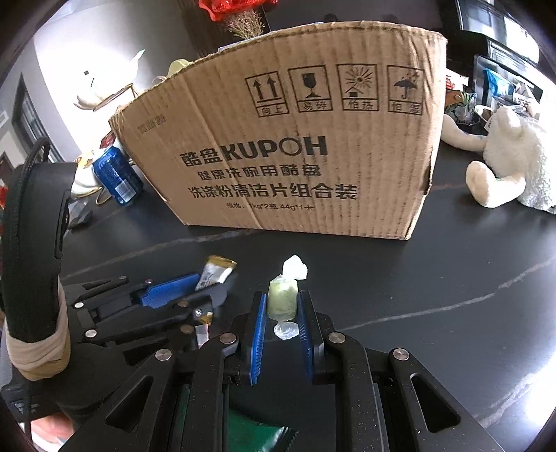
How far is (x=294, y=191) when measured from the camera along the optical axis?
14.2 cm

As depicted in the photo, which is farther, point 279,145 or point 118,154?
point 118,154

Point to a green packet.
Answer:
(257, 435)

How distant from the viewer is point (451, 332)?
10.3cm

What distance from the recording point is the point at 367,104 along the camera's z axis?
77 millimetres

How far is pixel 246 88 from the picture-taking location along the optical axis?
0.279ft

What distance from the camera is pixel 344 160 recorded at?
10.9cm

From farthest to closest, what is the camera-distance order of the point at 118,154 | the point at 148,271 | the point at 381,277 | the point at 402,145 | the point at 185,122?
the point at 118,154 > the point at 148,271 > the point at 381,277 > the point at 185,122 > the point at 402,145

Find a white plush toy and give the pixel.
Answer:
(511, 170)

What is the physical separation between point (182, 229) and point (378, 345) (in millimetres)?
228

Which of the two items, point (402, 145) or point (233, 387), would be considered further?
point (233, 387)

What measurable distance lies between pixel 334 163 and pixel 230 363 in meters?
0.110

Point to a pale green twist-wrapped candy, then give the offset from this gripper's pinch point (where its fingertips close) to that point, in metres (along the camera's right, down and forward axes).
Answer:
(282, 300), offset (0.000, -0.002, -0.011)

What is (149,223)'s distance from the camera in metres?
0.262

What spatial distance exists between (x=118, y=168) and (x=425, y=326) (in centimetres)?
45.1

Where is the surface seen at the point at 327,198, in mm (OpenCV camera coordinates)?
(31, -27, 139)

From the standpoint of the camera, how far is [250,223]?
0.628 feet

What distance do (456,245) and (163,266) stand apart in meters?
0.286

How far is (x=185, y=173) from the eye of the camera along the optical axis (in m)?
0.152

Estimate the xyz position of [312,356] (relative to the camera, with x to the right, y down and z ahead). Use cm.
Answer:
(1.2, 4.4, 7.2)
